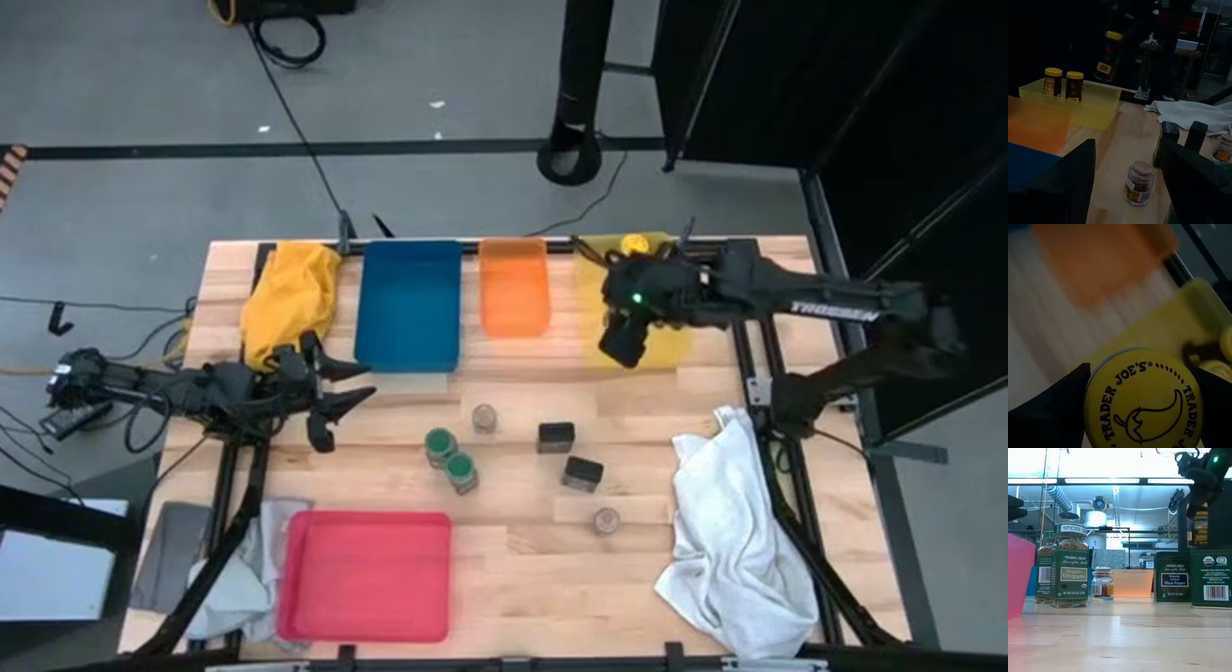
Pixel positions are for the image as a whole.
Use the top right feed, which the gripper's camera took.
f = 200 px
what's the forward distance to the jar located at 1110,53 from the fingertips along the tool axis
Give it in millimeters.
Approx. 381 millimeters.
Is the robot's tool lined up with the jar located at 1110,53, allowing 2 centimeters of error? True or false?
False.
